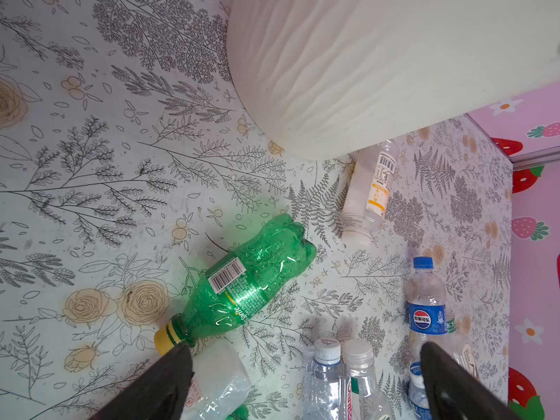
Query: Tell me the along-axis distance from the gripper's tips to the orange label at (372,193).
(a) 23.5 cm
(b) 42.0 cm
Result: a
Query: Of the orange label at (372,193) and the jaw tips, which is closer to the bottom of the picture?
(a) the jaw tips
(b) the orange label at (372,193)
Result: a
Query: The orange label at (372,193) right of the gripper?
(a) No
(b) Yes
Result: b
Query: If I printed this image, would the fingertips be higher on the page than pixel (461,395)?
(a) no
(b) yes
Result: b
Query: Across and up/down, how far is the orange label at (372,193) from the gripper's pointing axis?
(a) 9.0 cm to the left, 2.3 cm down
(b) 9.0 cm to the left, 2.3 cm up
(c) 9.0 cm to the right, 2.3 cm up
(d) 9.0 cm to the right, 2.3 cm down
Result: d
